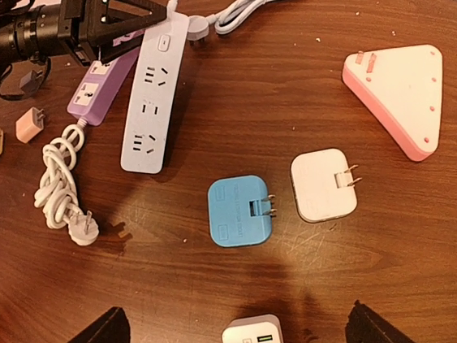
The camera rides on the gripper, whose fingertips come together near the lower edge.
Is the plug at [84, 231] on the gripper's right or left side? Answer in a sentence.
With the gripper as reference, the plug at [84, 231] sits to the left.
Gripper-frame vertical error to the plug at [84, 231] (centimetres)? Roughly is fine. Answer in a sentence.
The up/down offset of the plug at [84, 231] from the tool axis, in the gripper's frame, is 7cm down.
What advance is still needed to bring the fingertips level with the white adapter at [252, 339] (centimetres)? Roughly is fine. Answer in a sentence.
For the fingertips to be even with the white adapter at [252, 339], the arm must advance 7cm.
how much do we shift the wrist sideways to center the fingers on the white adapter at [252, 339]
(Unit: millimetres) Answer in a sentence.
The lateral shift required before the jaws line up with the white adapter at [252, 339] is 14mm right.
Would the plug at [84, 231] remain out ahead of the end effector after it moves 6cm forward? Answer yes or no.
yes
